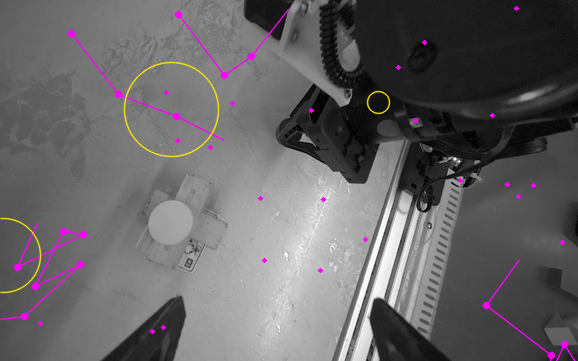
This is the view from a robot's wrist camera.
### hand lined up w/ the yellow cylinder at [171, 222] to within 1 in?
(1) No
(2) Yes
1

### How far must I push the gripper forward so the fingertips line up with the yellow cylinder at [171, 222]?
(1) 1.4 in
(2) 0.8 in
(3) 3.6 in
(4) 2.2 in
4

